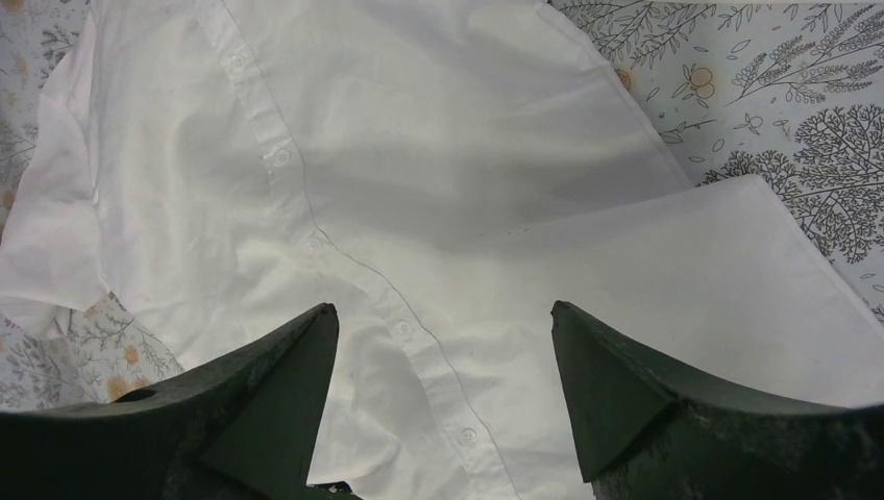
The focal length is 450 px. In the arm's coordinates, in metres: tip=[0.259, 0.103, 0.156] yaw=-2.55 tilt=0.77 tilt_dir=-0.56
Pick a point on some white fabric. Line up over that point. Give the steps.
White fabric: at (391, 158)
Where the gripper would land: (529, 245)
Offset right in the image ≈ -0.095 m
Offset up in the image ≈ 0.054 m
Image right, in the arm's axes = (cos(yaw), sin(yaw)) = (cos(-2.55), sin(-2.55)) = (-0.830, -0.558)
Image up, in the arm's axes = (-sin(yaw), cos(yaw)) = (0.558, -0.830)
Move = offset right * image right + offset up * image up = -0.095 * (-0.830, -0.558) + 0.054 * (0.558, -0.830) = (0.109, 0.008) m
New position = tip + move = (0.259, 0.103) + (0.109, 0.008) = (0.368, 0.111) m
Distance to move = sqrt(0.109^2 + 0.008^2) = 0.109 m
Lined up to begin with (within 0.02 m)? 0.109 >= 0.02, so no
